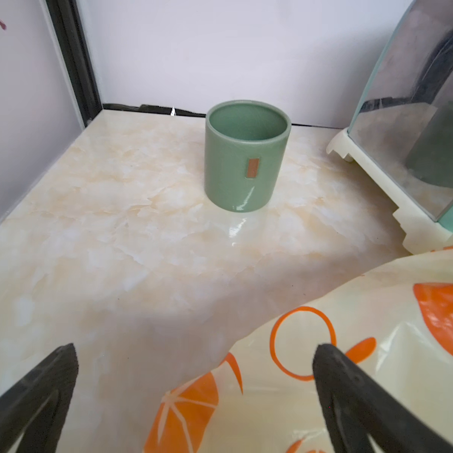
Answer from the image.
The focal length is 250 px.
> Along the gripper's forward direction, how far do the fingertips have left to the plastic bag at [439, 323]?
1.9 cm
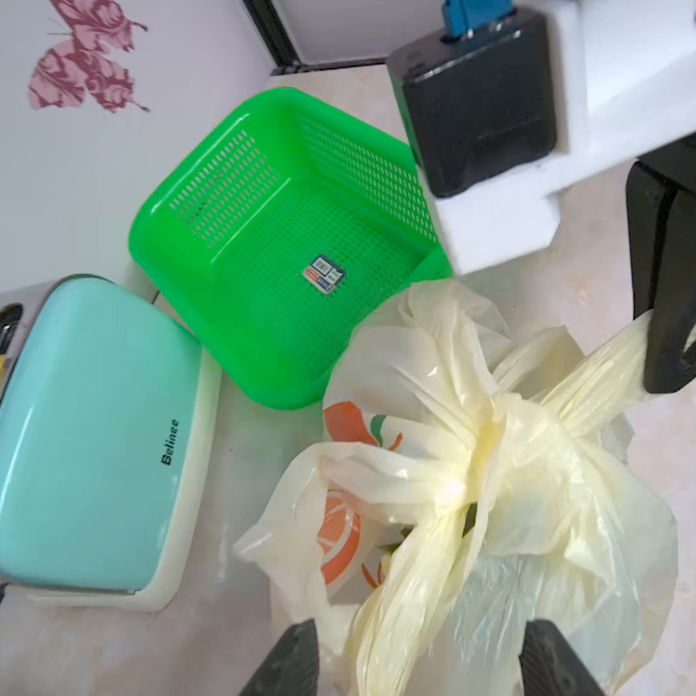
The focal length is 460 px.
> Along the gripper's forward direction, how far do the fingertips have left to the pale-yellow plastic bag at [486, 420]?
6.7 cm
